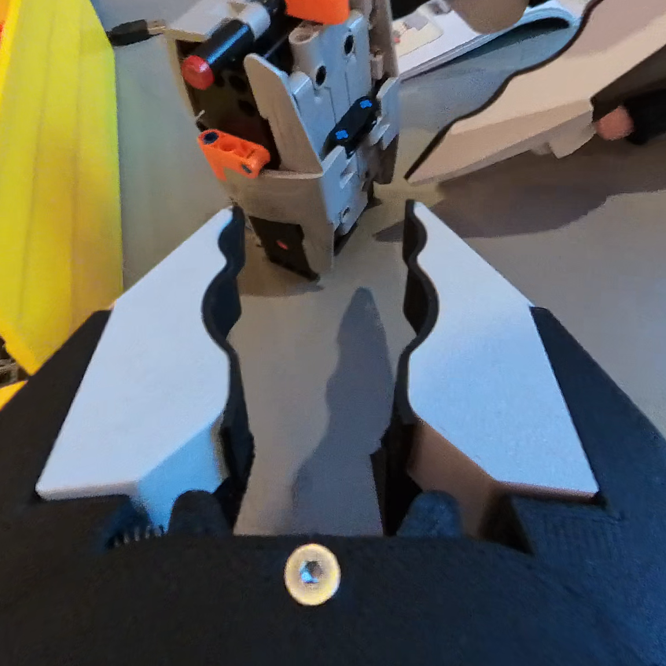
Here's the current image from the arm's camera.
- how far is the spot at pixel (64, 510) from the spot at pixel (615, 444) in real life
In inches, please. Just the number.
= 3.0
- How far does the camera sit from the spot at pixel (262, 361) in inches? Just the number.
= 7.5
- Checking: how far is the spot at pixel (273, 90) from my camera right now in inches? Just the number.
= 4.3
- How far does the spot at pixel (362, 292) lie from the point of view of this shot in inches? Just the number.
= 7.8
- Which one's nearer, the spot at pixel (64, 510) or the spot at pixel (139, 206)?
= spot at pixel (64, 510)
